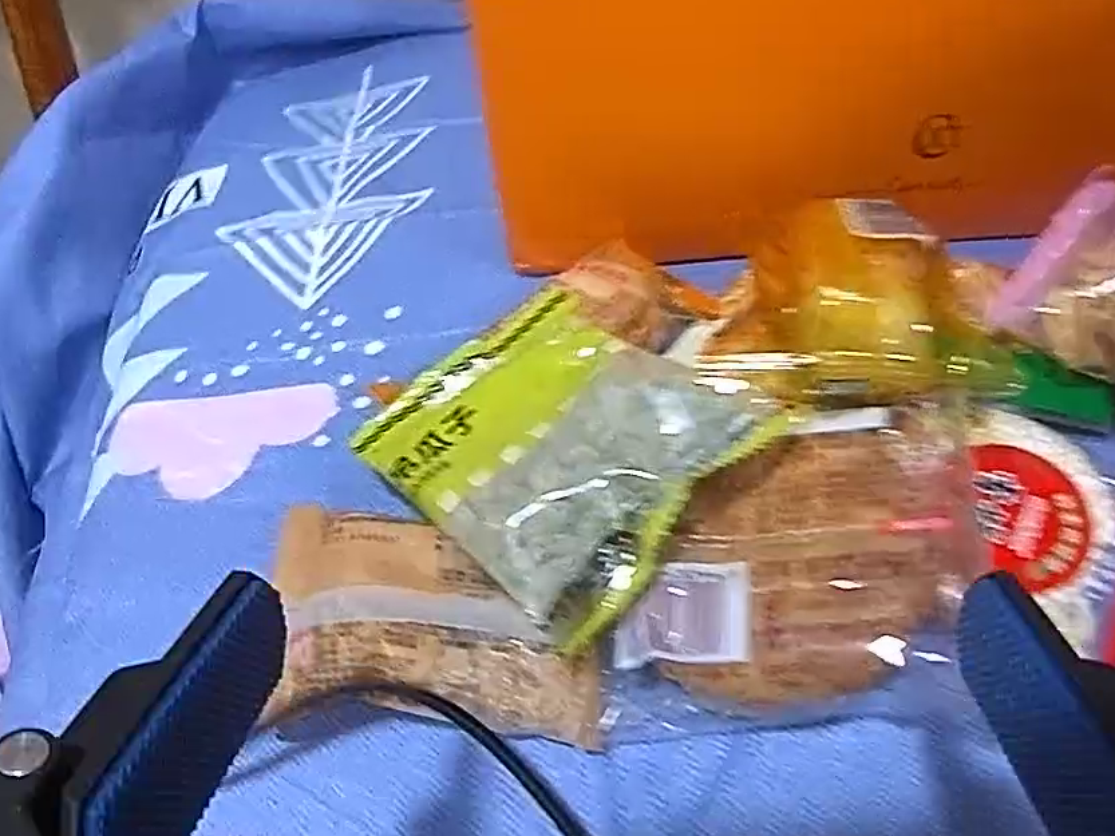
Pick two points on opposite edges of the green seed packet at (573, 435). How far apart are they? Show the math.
Real size ~ 6.8 cm
Opposite edges: (462, 551), (654, 352)
Apparent size = sqrt((654 - 462)**2 + (551 - 352)**2) = 277 px
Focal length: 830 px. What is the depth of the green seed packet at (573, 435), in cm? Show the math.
Depth = focal length * real size / apparent size = 830 * 6.8 / 277 = 20.4 cm
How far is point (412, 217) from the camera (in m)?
0.349
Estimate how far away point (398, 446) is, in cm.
22.5
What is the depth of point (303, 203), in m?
0.367
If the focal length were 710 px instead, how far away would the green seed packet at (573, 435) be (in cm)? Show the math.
Depth = focal length * real size / apparent size = 710 * 6.8 / 277 = 17.4 cm
